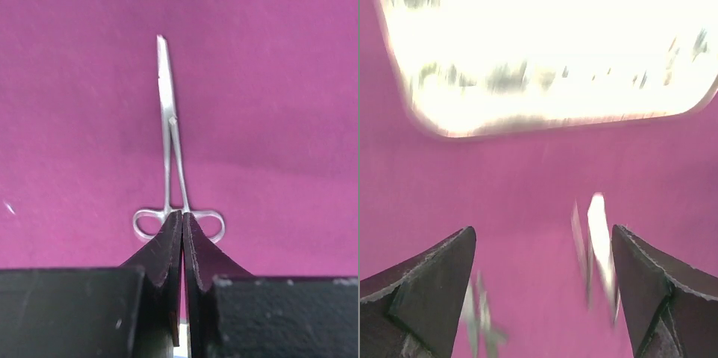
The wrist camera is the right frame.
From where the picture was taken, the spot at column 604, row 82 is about 9 inches away.
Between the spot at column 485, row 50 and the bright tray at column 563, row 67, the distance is 2 inches.
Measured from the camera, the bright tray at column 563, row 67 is 9 inches away.
